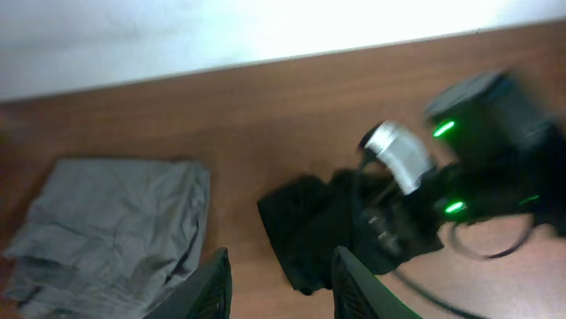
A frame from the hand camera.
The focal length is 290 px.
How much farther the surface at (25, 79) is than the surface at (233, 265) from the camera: 3.3 in.
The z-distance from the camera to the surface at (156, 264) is 17.7 in.
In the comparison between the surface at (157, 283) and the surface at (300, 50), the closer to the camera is the surface at (157, 283).
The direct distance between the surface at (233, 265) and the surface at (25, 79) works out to 22.4 in.
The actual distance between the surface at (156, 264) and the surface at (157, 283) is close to 1.5 in.
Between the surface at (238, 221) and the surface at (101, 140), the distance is 13.2 in.
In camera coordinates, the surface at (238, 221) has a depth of 20.7 in.
